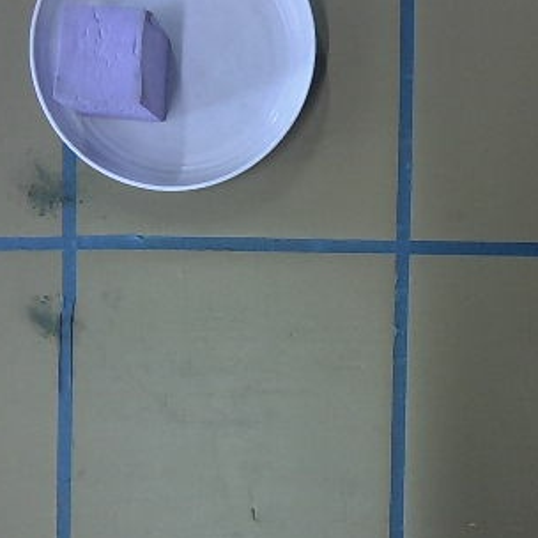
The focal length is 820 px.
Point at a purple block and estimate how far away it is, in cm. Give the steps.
Pixel: (112, 48)
Edge pixels: (108, 116), (115, 8)
Apparent size = √((115 − 108)² + (116 − 8)²) = 108 px
Physical size ≈ 6.9 cm
Distance = focal length × physical size / apparent size = 820 × 6.9 / 108 = 52.4 cm
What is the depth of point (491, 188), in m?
0.584
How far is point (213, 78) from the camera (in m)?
0.586
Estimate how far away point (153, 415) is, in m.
0.591
